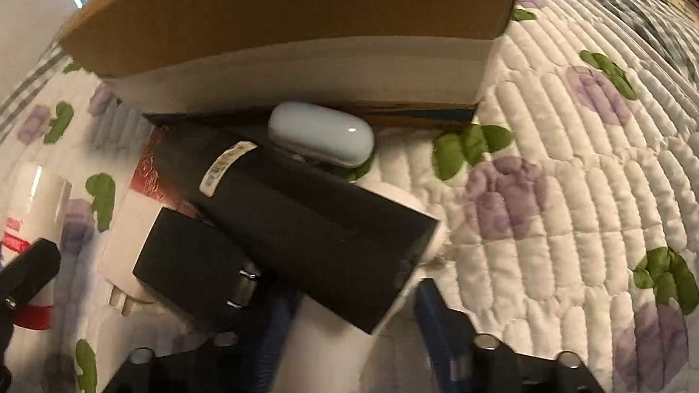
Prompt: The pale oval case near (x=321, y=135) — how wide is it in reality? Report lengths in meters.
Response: 0.022

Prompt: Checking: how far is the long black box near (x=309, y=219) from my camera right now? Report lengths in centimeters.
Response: 8.7

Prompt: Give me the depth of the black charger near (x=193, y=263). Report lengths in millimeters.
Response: 101

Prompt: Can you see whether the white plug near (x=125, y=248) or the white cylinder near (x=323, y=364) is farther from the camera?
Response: white plug

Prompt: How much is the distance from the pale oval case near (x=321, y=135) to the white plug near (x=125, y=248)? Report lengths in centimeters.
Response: 11.4

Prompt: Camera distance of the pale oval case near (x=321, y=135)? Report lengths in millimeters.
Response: 119

